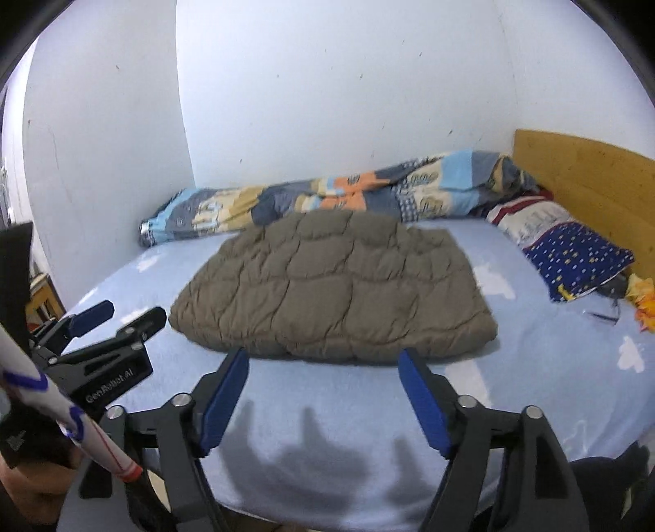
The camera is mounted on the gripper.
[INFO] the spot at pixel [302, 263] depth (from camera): 396 mm
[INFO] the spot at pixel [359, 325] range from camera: 316 mm
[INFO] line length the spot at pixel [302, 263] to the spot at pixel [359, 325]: 141 mm
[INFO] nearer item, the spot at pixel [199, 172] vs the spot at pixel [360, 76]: The spot at pixel [360, 76]
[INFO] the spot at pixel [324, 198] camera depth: 886 mm
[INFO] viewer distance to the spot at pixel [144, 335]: 130 mm
